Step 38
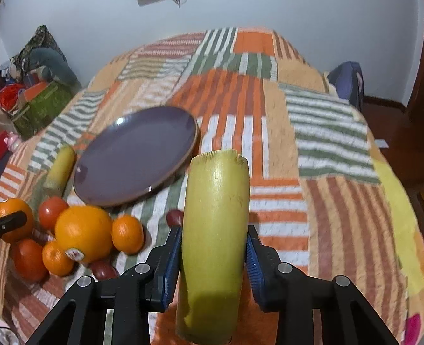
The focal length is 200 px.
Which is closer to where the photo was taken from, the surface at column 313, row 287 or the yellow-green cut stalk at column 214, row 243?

The surface at column 313, row 287

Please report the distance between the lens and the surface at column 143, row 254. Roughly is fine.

0.16 m

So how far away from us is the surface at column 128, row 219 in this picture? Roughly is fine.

0.15 m

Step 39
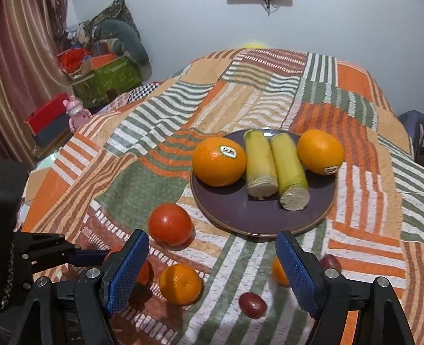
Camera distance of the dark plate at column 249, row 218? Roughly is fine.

0.21 m

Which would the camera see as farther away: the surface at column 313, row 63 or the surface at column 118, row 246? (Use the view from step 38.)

The surface at column 313, row 63

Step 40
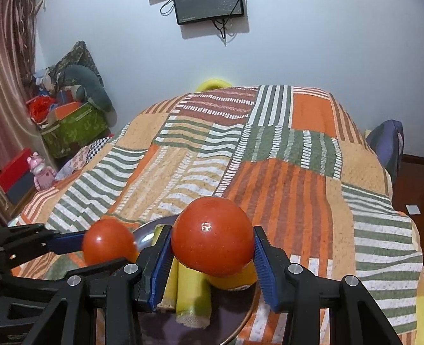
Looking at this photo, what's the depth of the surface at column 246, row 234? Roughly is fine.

0.09 m

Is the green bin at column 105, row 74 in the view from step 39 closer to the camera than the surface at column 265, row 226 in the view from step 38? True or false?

False

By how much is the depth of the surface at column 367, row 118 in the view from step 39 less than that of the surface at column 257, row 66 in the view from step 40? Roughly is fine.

0.73 m

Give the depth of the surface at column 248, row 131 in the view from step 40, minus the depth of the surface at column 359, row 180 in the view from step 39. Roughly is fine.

0.21 m

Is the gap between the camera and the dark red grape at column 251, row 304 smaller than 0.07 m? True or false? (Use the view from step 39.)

False

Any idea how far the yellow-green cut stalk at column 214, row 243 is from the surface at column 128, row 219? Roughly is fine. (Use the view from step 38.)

0.10 m

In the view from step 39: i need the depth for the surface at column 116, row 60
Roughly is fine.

1.23 m

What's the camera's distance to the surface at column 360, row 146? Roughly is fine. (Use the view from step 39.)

0.27 m

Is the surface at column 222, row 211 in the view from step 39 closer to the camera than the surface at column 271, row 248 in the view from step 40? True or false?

False

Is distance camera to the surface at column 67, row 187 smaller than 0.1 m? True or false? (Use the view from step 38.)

False

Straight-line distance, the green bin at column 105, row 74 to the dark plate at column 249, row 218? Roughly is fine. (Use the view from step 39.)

1.49 m

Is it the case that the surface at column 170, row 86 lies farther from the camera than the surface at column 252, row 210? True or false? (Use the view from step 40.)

True

